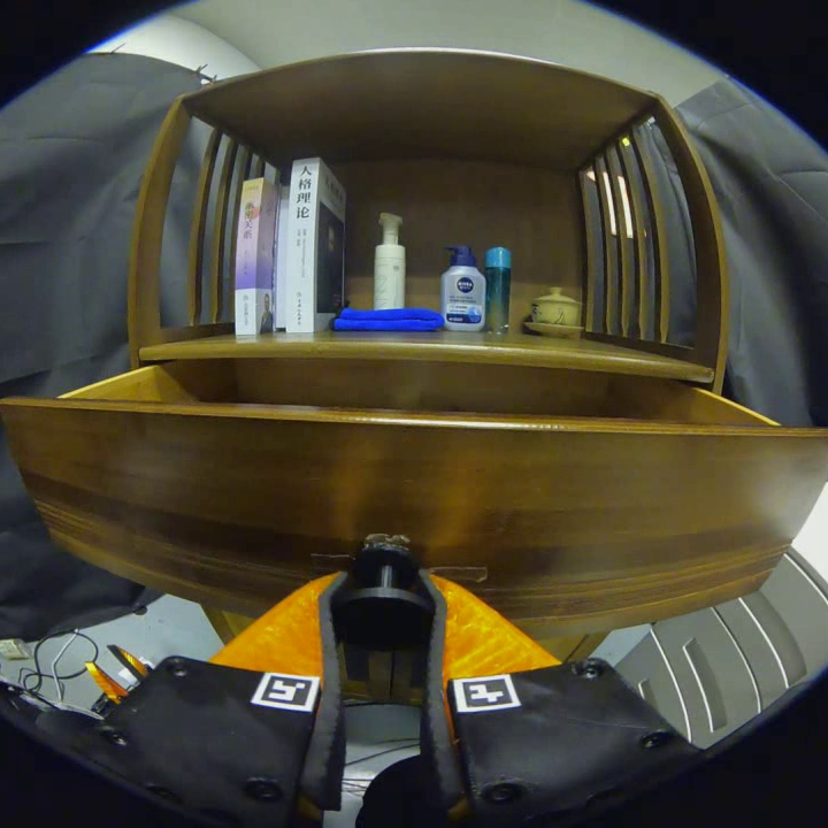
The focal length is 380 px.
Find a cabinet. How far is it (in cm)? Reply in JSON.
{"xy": [431, 208], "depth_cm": 52.3}
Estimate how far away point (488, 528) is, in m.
0.143
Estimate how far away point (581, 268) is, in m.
0.520
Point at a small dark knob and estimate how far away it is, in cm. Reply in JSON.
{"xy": [385, 565], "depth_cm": 13.4}
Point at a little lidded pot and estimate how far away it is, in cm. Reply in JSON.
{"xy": [557, 308], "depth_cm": 46.5}
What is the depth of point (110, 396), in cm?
23.4
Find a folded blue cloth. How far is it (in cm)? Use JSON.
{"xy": [388, 320], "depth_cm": 44.1}
